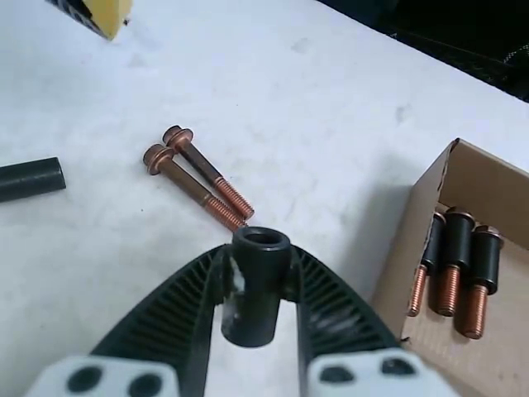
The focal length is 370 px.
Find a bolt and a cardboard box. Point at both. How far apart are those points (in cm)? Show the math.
Bolt: at (177, 138), depth: about 23.0 cm
Cardboard box: at (467, 178), depth: about 24.9 cm
Offset across the image: about 19.0 cm
Depth offset = 24.9 - 23.0 = 1.9 cm
Straight-line distance = sqrt(offset across the image^2 + depth offset^2) = sqrt(19.0^2 + 1.9^2) = 19.1 cm
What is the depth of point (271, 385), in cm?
17.4
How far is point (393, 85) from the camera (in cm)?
35.3
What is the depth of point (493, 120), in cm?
35.8
